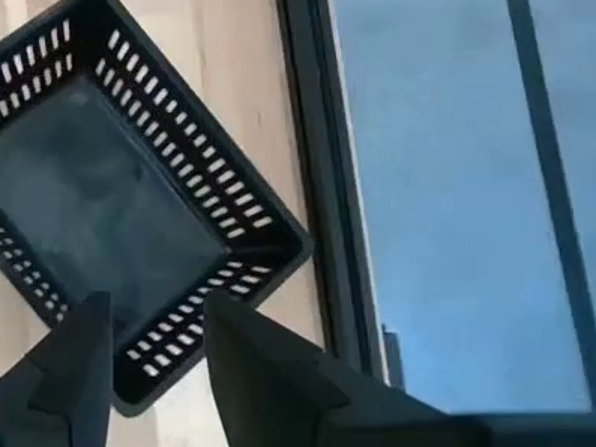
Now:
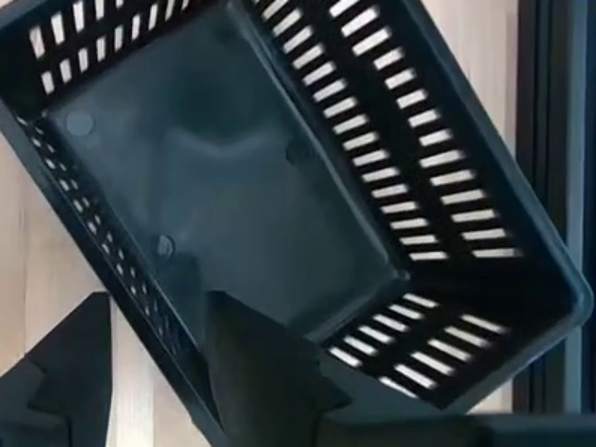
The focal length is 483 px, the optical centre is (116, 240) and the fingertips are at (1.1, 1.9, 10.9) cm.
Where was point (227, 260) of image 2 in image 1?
[99, 253]
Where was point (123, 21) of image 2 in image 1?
[4, 98]
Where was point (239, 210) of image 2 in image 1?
[104, 217]
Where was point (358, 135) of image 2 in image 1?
[175, 156]
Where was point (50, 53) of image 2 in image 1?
out of view
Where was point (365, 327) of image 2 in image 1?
[202, 287]
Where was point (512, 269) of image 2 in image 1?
[273, 231]
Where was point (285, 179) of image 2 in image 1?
[135, 192]
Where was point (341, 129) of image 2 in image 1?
[166, 153]
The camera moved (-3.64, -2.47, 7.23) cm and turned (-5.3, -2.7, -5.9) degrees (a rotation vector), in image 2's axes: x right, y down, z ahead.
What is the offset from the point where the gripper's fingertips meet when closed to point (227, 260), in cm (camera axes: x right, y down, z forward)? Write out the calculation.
In image 1: (99, 253)
Lens distortion: small
Corrected for the turn = (99, 253) rotated by (5.3, 2.7, 5.9) degrees = (123, 208)
Shift in x = 123 - 227 = -104 px
Pixels from centre = 123 - 116 = 7 px
Depth = (focal length * move right - pixels from centre * move ahead) / shift = (483 * (-3.64) - 7 * 7.23) / (-104) = (-1758.12 - 50.61) / (-104) = -1808.73 / (-104) = 17.4 cm
Right of the camera = (x - centre x) * depth / focal length = (227 - 116) * 17.4 / 483 = 4.0 cm
Down from the camera = (y - centre y) * depth / focal length = (260 - 240) * 17.4 / 483 = 0.7 cm
From the fingertips = (right, down, depth) - fingertips = (4.0, 0.7, 17.4) - (1.1, 1.9, 10.9) = (2.9, -1.2, 6.5) cm
Between the fingers? no
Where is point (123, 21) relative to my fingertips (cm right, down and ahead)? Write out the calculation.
In image 1: (4, 98)
Lens distortion: small
Corrected for the turn = (4, 98) rotated by (5.3, 2.7, 5.9) degrees = (42, 40)
Shift in x = 42 - 123 = -81 px
Pixels from centre = 42 - 116 = -74 px
Depth = (focal length * move right - pixels from centre * move ahead) / shift = (483 * (-3.64) - (-74) * 7.23) / (-81) = (-1758.12 - (-535.02)) / (-81) = -1223.1 / (-81) = 15.1 cm
Right of the camera = (x - centre x) * depth / focal length = (123 - 116) * 15.1 / 483 = 0.2 cm
Down from the camera = (y - centre y) * depth / focal length = (21 - 240) * 15.1 / 483 = -6.8 cm
From the fingertips = (right, down, depth) - fingertips = (0.2, -6.8, 15.1) - (1.1, 1.9, 10.9) = (-0.9, -8.7, 4.2) cm
Between the fingers? no
